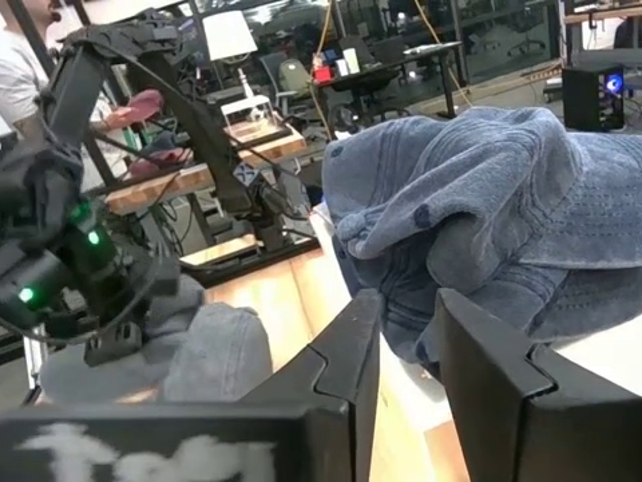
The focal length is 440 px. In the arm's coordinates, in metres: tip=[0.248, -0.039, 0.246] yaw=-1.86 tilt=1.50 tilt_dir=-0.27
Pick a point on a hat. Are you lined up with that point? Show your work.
Hat: pixel (530, 206)
Going straight down, the gripper lands: below the picture
Offset right in the picture ≈ 0.052 m
Offset up in the picture ≈ 0.083 m
Picture right, in the arm's axes = (cos(yaw), sin(yaw)) = (cos(-1.86), sin(-1.86)) = (-0.285, -0.958)
Picture up, in the arm's axes = (-sin(yaw), cos(yaw)) = (0.958, -0.285)
Move = offset right * picture right + offset up * picture up = 0.052 * (-0.285, -0.958) + 0.083 * (0.958, -0.285) = (0.065, -0.073) m
New position = tip + move = (0.248, -0.039) + (0.065, -0.073) = (0.313, -0.112) m
Length of the move = sqrt(0.065^2 + (-0.073)^2) = 0.098 m
Lined up (within 0.02 m)? 0.098 >= 0.02, so no
